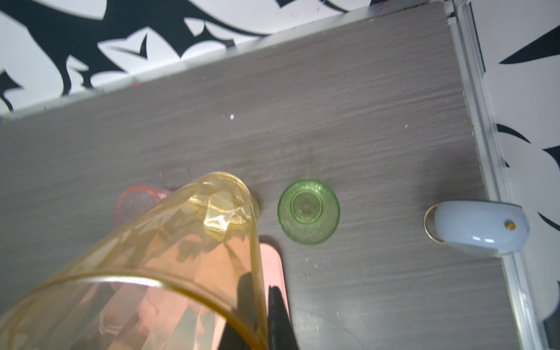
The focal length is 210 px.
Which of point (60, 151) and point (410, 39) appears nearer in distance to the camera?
point (410, 39)

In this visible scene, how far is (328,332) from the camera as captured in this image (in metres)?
0.360

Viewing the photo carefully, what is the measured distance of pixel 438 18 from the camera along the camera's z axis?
1.218 feet

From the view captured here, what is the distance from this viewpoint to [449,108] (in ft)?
1.183

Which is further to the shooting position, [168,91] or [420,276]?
[168,91]

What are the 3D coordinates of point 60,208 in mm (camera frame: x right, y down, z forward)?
(-476, 67, 427)

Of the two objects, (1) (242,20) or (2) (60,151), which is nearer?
(1) (242,20)

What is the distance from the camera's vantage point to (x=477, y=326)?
33.9cm

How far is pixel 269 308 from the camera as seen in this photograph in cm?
7.9

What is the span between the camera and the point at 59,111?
17.37 inches

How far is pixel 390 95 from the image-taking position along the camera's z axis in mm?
372

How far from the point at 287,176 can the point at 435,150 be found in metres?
0.247

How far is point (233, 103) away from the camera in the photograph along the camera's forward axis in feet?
1.315

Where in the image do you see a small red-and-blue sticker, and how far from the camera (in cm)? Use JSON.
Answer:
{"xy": [380, 8], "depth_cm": 39.4}

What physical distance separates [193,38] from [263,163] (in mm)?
261

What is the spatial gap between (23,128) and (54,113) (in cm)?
8.9

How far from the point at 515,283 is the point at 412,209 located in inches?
7.00

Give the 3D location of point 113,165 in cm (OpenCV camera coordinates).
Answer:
(-35.0, -1.9, 42.0)
